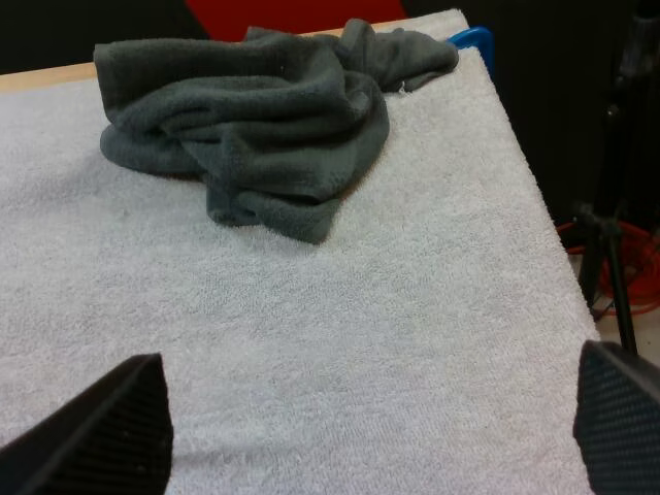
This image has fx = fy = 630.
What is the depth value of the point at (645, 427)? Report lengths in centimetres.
9.1
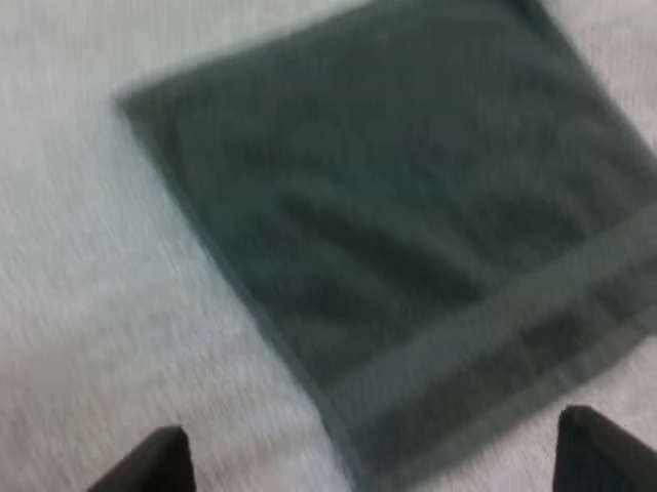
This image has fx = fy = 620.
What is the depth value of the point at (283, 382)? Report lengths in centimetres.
32.4
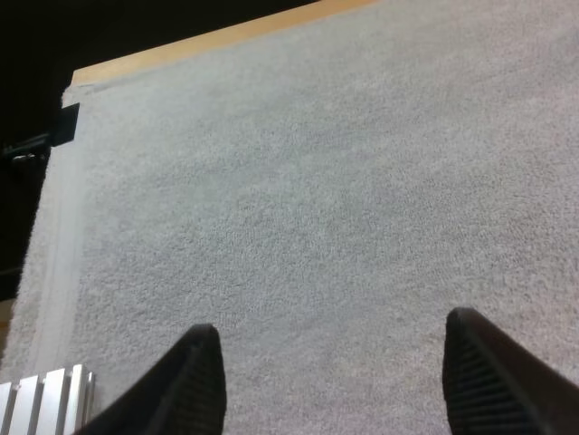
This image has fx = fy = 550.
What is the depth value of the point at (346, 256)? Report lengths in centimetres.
38.7
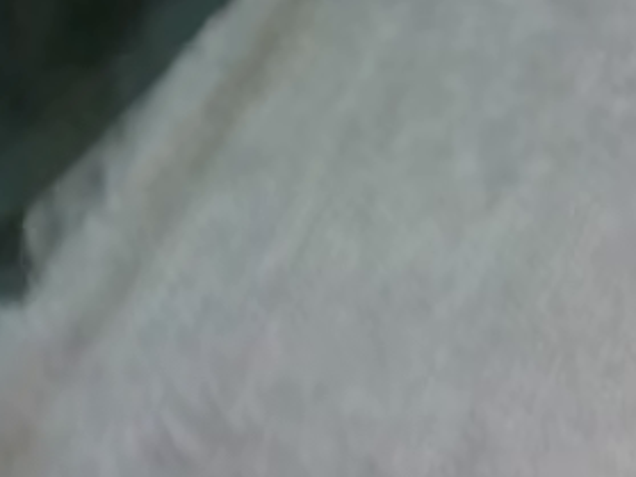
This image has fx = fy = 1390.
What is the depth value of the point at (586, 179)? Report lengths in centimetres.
34.0
